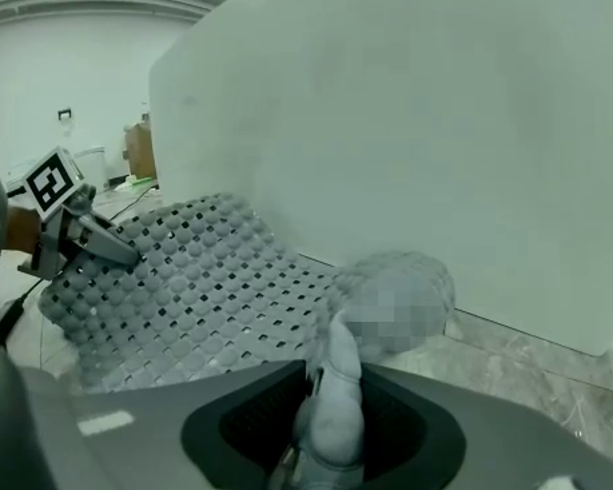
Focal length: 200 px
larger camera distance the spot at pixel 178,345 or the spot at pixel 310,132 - The spot at pixel 310,132
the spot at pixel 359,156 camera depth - 11.3 in
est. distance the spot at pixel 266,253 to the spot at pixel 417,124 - 12.1 in
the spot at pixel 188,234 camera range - 12.0 in
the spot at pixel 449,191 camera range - 9.1 in
